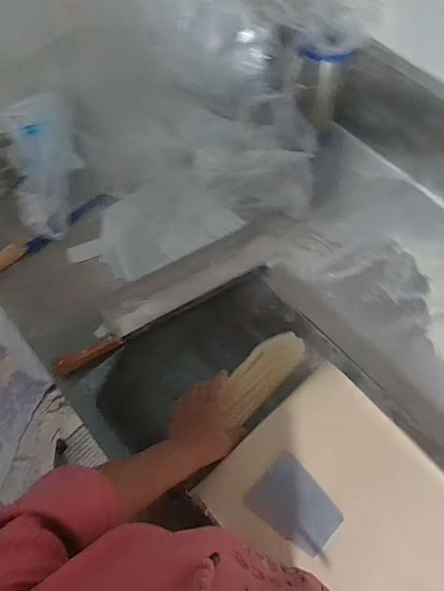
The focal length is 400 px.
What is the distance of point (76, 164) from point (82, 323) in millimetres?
323

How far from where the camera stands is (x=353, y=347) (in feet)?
2.384

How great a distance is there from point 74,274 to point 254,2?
0.596 m

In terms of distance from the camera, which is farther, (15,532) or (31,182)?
(31,182)

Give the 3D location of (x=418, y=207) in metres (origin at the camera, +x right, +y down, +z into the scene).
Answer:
(0.408, -0.182, 0.831)

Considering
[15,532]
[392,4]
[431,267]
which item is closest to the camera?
[15,532]

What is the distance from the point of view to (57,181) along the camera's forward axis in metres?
0.763

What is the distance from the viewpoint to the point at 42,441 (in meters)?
1.434

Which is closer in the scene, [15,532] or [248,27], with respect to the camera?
[15,532]

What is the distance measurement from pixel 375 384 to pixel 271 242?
1.022 ft

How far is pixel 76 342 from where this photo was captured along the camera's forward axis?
72.4cm

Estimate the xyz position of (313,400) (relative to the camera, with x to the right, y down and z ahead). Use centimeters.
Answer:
(12.8, 14.6, 55.8)

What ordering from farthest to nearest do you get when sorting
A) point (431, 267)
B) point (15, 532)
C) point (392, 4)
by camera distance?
point (431, 267) → point (392, 4) → point (15, 532)

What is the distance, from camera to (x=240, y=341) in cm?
69.3

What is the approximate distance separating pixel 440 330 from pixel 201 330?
0.431 meters

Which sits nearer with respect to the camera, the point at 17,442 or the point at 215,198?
the point at 215,198

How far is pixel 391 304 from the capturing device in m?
0.750

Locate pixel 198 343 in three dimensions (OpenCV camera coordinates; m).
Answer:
(-0.041, 0.083, 0.694)

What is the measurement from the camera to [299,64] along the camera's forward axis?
0.739 m

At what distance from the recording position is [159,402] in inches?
25.70

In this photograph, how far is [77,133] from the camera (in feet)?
2.625

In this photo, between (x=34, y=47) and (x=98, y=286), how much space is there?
16.99 inches

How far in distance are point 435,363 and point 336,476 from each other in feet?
1.032
